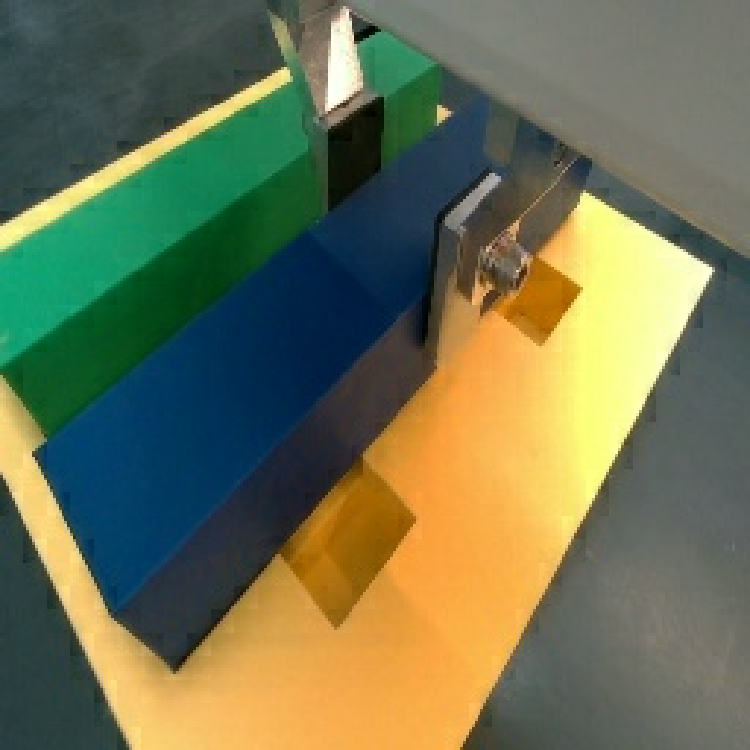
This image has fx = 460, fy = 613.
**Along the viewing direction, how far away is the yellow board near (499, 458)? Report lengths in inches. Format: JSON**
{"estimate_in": 5.6}

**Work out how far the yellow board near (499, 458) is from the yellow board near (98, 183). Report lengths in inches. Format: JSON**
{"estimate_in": 7.9}

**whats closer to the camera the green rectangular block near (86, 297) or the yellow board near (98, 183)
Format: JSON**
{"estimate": "green rectangular block"}

